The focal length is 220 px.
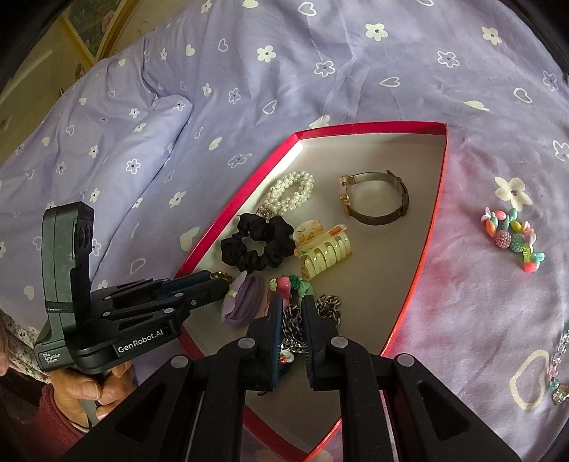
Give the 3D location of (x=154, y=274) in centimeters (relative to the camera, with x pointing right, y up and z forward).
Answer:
(-18.9, -4.3, 26.5)

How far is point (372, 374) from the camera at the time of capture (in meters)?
0.06

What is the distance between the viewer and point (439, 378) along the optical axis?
0.263 ft

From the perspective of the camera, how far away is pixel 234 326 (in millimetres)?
161

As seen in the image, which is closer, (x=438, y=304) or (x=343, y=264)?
(x=438, y=304)

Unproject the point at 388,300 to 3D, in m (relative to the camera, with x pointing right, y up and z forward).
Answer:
(0.061, -0.035, 0.121)

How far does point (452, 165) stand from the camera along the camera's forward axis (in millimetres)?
154

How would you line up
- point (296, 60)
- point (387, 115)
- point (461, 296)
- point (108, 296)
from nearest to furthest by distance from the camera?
point (461, 296) → point (108, 296) → point (387, 115) → point (296, 60)

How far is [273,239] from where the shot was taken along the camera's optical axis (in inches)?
7.25

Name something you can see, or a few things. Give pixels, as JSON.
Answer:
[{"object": "silver chain", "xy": [328, 305]}]

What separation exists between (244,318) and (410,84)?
14.82 inches

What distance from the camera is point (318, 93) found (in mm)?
326

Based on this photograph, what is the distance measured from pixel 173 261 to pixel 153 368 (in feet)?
0.47

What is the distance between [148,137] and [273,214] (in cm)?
54.3

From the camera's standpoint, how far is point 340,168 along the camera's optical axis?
22.3 cm

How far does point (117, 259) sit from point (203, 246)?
301 millimetres

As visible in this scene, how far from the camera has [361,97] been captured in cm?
27.3

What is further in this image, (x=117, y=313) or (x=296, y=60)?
(x=296, y=60)
